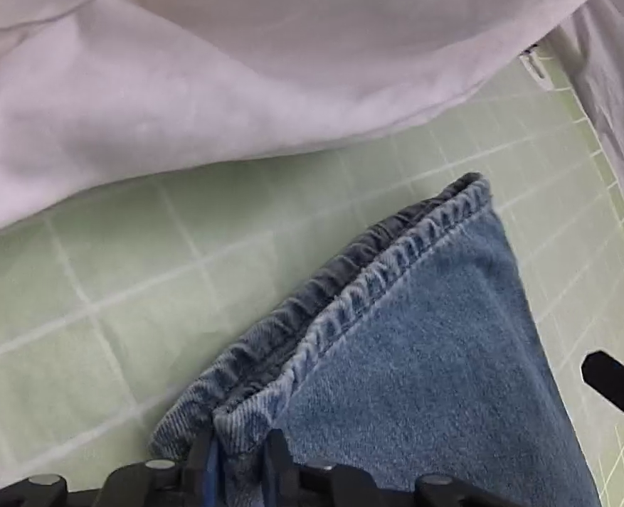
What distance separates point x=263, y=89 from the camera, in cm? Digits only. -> 16
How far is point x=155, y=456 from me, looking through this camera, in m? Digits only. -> 0.16
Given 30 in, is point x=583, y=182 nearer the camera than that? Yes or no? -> yes
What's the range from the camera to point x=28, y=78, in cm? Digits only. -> 13
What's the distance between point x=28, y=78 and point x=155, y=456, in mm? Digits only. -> 127
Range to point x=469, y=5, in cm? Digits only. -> 15
